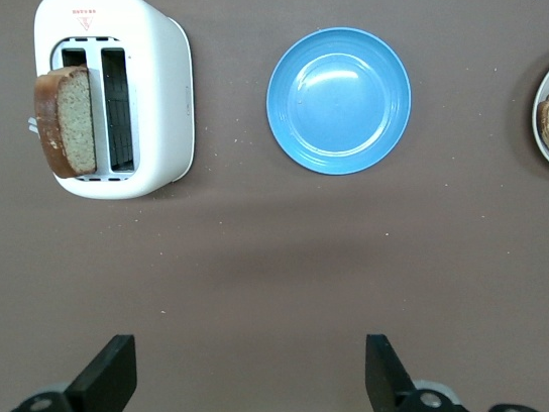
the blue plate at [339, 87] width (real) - 20 cm
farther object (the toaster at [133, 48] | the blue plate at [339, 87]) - the blue plate
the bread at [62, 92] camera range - 35 cm
